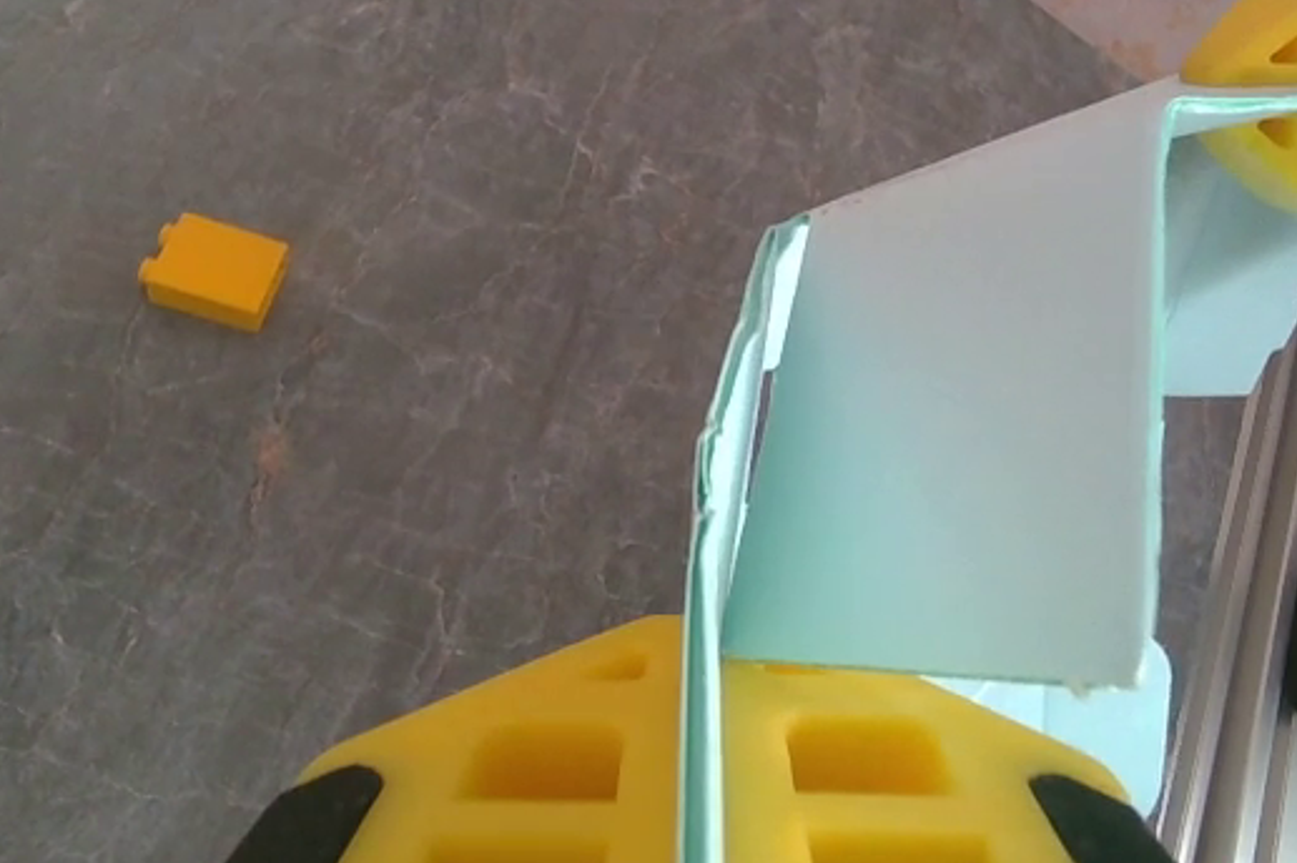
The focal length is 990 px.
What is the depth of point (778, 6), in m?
0.573
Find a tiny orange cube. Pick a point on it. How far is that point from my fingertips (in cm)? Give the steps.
Where the fingertips would meet: pixel (700, 661), depth ≈ 9.4 cm
Tiny orange cube: pixel (217, 269), depth ≈ 34.9 cm
Forward = object depth − fingertip depth = 34.9 − 9.4 = 25.5 cm
Right of the fingertips ≈ -16.9 cm
Down from the fingertips ≈ -4.4 cm
Total distance = √(forward² + right² + down²) = √(25.5² + (-16.9)² + (-4.4)²) = 30.9 cm
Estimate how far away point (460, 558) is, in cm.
34.5
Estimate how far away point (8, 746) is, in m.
0.273
